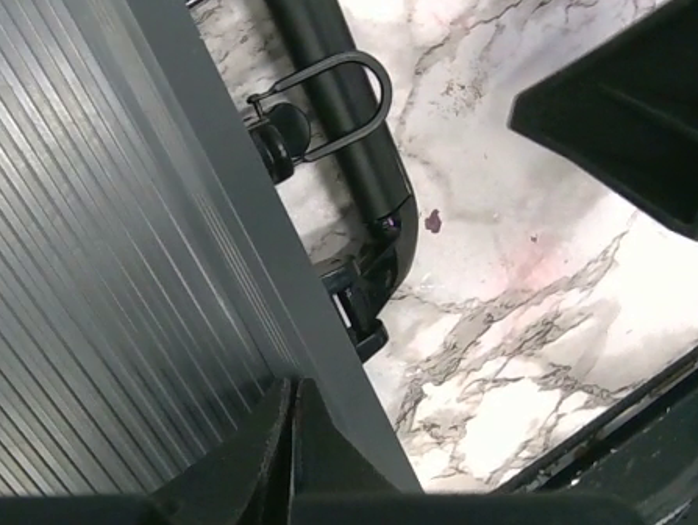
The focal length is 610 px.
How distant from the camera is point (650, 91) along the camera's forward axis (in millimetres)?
177

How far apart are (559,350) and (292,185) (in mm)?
153

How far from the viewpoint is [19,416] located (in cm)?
12.7

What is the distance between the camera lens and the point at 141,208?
0.412 feet

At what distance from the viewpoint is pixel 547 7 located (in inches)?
9.93

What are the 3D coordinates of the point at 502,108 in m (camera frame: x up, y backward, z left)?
(0.062, -0.257, -0.062)

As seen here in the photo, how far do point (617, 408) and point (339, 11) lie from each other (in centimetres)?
23.7

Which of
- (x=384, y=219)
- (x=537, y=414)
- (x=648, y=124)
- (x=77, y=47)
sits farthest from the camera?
(x=537, y=414)

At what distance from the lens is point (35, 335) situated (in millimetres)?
125

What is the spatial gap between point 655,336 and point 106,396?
0.273 meters

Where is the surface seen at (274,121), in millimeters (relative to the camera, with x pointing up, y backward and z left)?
(45, -202, 24)

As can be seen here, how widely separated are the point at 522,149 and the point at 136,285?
0.186 metres

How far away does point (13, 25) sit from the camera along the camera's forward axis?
0.113 m

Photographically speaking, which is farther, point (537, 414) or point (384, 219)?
point (537, 414)

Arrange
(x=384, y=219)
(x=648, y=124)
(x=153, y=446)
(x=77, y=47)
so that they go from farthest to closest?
(x=384, y=219), (x=648, y=124), (x=153, y=446), (x=77, y=47)

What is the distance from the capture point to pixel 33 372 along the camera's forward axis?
0.414 ft

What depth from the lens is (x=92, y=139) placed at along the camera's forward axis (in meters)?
0.120

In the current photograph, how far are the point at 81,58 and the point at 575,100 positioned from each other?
145 millimetres

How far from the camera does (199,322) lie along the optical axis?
0.441ft

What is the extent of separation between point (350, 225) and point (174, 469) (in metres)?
0.131

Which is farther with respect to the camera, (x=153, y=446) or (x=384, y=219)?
(x=384, y=219)

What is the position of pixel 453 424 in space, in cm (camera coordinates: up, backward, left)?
(-7.7, -28.6, -4.9)

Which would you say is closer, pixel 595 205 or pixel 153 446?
pixel 153 446
